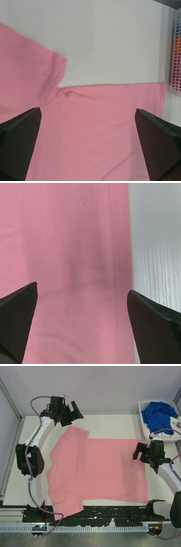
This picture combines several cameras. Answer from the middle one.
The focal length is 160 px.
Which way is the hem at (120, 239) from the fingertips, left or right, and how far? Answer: right by 0.052 m
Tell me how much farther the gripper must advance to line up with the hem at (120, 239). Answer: 0.091 m
